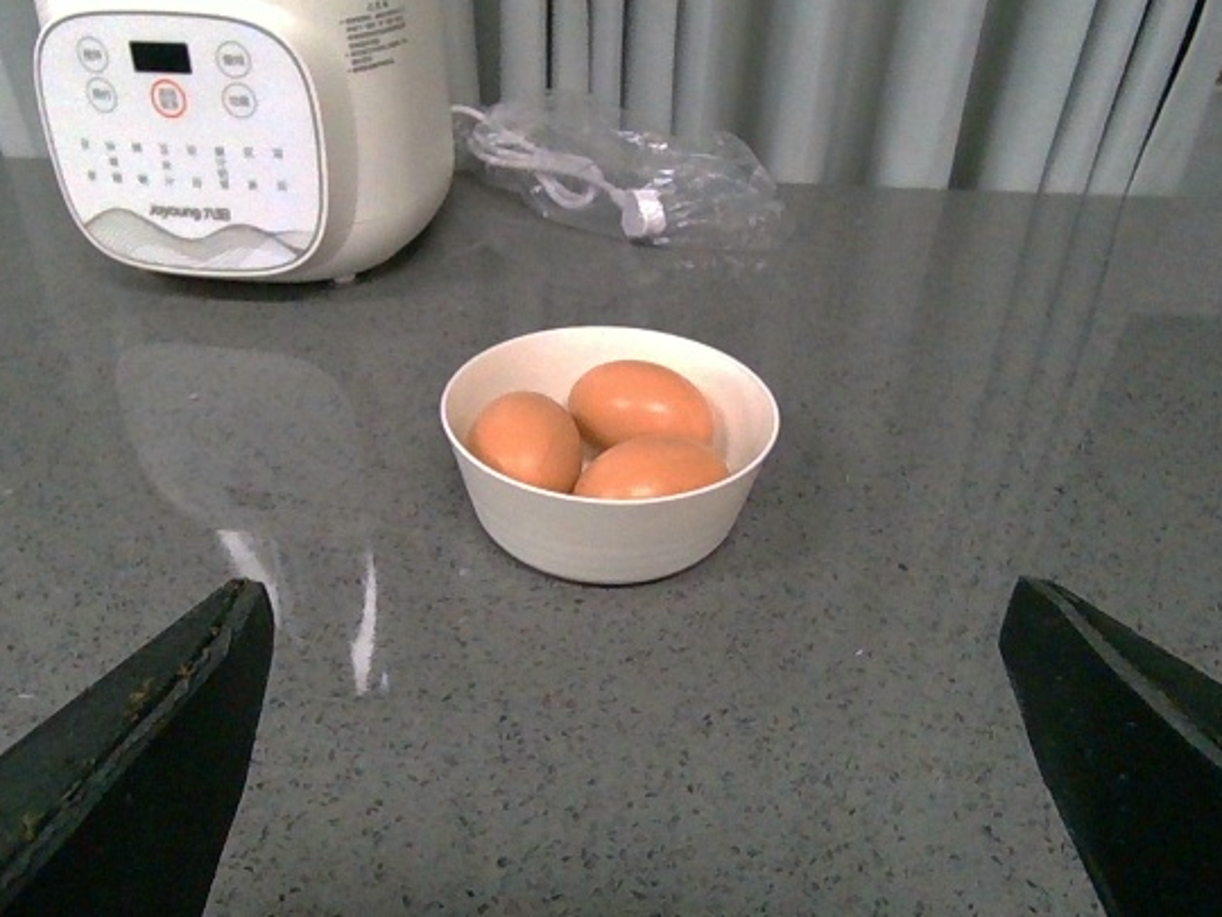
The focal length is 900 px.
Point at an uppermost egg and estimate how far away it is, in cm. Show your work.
Position in the image: (641, 399)
Edges: (568, 406), (711, 401)
Span in the image = sqrt((711 - 568)^2 + (406 - 401)^2) = 143 px
Physical span ≈ 5.5 cm
Distance from the camera = focal length * physical span / span in the image = 900 * 5.5 / 143 = 34.6 cm
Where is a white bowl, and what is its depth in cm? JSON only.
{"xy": [603, 528], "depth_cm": 28.4}
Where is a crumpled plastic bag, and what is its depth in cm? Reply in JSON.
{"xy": [612, 175], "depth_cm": 63.3}
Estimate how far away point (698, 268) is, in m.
0.560
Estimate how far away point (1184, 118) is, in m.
0.675
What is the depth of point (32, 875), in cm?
6.3
